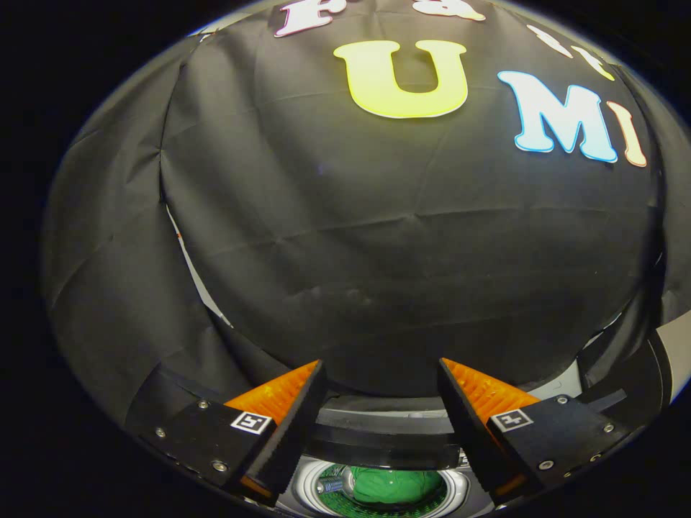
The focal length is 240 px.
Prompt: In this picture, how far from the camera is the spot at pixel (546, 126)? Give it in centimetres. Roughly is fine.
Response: 34 cm.

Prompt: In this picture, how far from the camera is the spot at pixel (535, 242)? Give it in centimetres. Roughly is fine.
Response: 48 cm.

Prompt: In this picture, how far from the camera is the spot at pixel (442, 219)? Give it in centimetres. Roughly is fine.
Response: 52 cm.

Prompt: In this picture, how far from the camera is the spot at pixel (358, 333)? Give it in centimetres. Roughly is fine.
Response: 63 cm.

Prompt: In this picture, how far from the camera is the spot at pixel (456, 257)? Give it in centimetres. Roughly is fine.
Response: 55 cm.

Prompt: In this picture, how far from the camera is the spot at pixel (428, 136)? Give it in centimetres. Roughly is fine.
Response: 45 cm.

